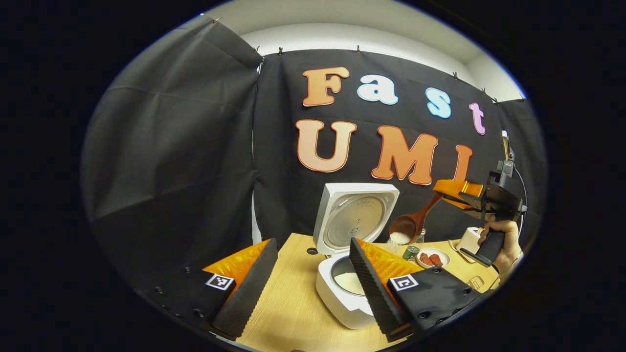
The wooden spoon at (408,224) sits deeper in the scene than pixel (238,259), by 17.8 cm.
The estimated depth of pixel (281,227) from the camera is 98.0 cm.
The white rice cooker at (342,293) has a depth from the camera of 25.6 cm.
